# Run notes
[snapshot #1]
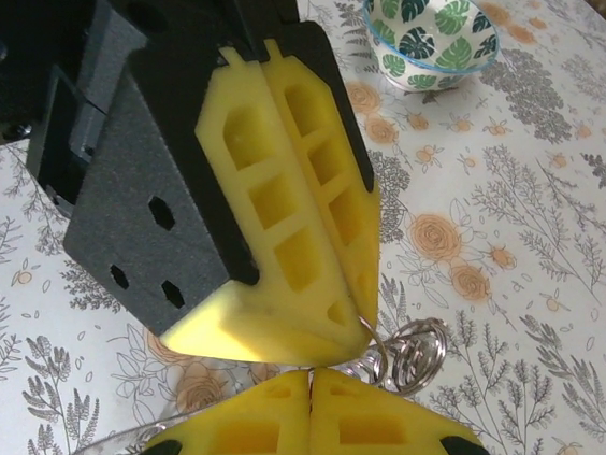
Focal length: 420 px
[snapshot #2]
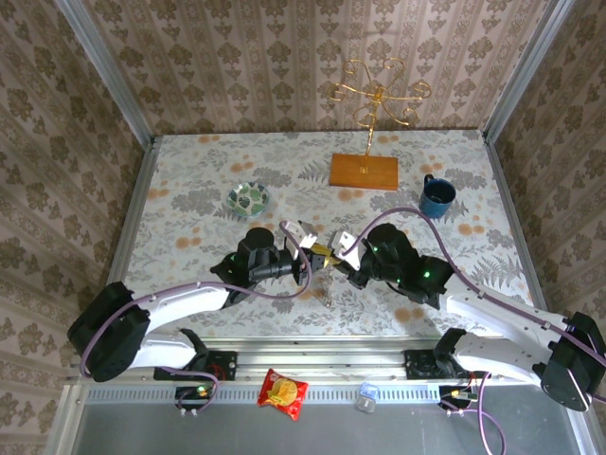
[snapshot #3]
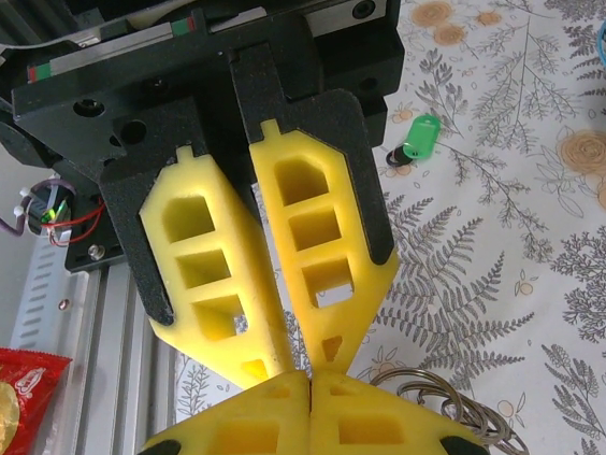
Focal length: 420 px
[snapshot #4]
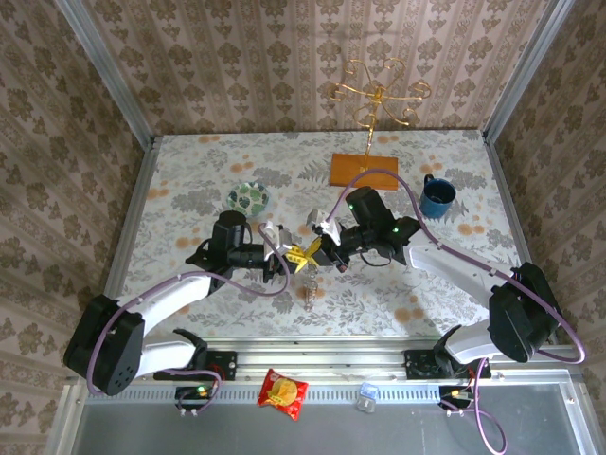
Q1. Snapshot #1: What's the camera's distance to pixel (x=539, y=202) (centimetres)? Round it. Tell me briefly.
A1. Approximately 35cm.

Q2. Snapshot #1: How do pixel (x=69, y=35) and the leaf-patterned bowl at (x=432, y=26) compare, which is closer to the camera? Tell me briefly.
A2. Pixel (x=69, y=35), it seems.

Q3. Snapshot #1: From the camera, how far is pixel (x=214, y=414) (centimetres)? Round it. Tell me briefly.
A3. Somewhere near 7cm.

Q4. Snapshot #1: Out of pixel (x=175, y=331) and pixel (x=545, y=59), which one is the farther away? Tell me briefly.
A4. It would be pixel (x=545, y=59).

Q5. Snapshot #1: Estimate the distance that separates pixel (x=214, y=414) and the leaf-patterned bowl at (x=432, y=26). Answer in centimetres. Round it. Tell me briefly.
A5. I'd say 43cm.

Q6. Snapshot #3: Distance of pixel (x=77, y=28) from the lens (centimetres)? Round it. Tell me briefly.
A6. The camera is 10cm from pixel (x=77, y=28).

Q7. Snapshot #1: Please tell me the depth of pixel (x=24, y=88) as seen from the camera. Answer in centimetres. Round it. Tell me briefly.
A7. That's 7cm.

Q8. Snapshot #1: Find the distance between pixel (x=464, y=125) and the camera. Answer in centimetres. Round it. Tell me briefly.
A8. Looks like 38cm.

